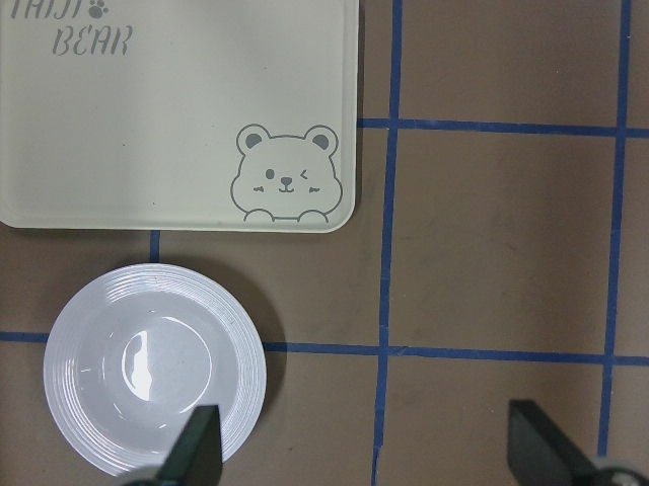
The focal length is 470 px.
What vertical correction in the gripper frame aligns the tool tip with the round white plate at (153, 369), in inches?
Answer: down 4.2
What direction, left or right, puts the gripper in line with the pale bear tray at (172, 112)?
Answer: left
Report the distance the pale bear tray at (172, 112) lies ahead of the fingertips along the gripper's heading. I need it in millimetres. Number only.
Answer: 343
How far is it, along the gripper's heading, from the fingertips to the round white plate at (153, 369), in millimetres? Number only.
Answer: 328
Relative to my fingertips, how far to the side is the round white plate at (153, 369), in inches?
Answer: left 7.7
